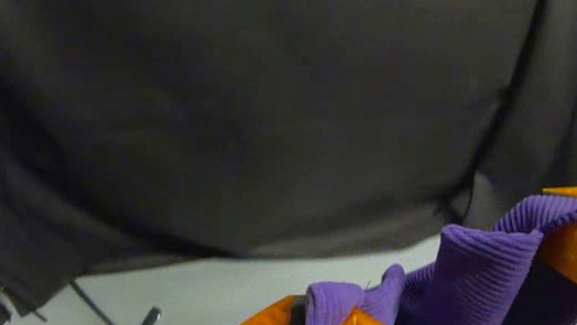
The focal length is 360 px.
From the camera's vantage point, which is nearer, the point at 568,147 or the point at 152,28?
the point at 152,28

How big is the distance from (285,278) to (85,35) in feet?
2.549

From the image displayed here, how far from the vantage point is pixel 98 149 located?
0.629 m

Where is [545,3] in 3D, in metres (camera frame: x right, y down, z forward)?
(0.706, -0.480, 0.682)

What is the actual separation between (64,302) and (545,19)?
5.084ft

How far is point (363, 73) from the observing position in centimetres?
66.8

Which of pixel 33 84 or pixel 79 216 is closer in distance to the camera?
pixel 33 84

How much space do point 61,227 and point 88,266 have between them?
6.25 inches

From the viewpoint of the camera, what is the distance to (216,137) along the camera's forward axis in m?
0.673

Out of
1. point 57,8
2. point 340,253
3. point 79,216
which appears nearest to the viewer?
point 57,8

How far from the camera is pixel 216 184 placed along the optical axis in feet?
2.454

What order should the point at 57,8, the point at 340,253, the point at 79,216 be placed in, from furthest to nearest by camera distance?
the point at 340,253 → the point at 79,216 → the point at 57,8

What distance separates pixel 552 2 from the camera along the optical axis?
0.668 meters

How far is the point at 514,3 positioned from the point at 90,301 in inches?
54.76

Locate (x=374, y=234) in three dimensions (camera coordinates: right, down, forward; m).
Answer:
(0.245, 0.238, 0.975)

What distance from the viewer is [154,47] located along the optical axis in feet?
1.780

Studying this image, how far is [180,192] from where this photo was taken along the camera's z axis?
73.9 cm

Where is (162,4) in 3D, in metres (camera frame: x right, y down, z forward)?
(-0.213, -0.288, 0.500)

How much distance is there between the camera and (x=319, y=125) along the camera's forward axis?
0.714 metres

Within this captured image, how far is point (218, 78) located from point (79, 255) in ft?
1.985

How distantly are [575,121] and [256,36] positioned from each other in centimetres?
87.9

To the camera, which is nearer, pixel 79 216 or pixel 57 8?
pixel 57 8

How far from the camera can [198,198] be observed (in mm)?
763
